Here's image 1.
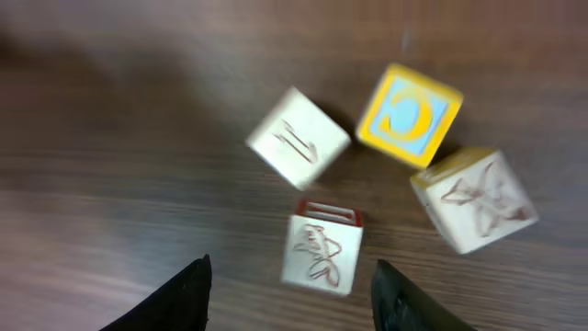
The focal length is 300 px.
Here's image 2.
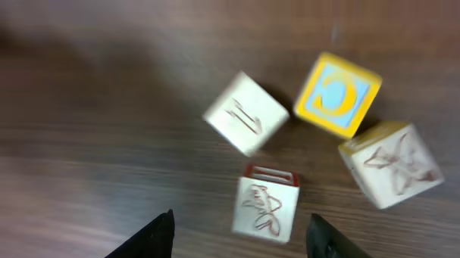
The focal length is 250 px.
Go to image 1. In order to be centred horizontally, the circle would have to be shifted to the left.
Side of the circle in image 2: right.
